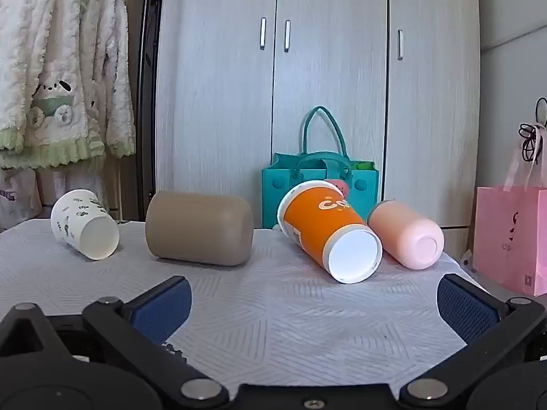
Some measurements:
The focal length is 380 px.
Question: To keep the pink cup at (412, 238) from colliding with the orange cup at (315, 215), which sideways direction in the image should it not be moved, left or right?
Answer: Left.

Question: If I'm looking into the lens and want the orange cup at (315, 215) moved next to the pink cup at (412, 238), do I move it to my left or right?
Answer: Left.

